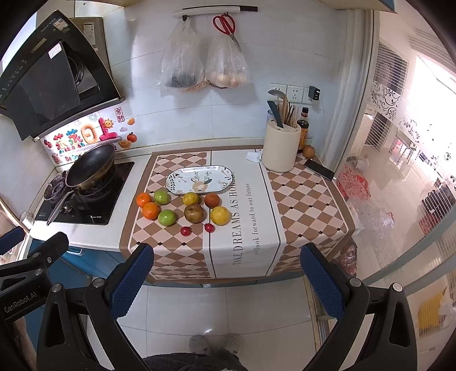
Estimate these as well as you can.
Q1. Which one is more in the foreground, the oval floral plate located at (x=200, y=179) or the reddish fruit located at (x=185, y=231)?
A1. The reddish fruit

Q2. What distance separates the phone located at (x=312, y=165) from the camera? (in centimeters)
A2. 78.9 centimeters

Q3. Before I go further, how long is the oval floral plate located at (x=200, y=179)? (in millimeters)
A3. 283 millimeters

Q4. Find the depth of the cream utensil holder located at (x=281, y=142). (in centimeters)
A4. 65.8 centimeters

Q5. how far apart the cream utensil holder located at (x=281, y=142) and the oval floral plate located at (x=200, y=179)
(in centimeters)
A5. 36.8 centimeters

